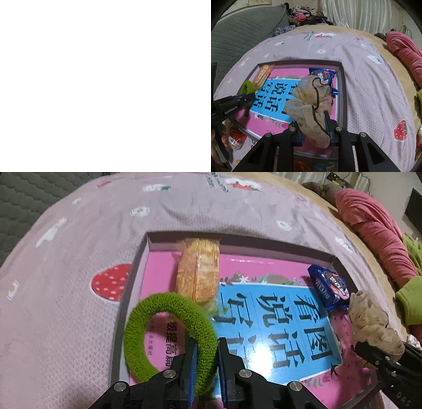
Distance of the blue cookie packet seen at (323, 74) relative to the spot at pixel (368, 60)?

22.2 cm

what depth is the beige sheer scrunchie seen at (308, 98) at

9.8 cm

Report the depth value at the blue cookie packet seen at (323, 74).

18.3 cm

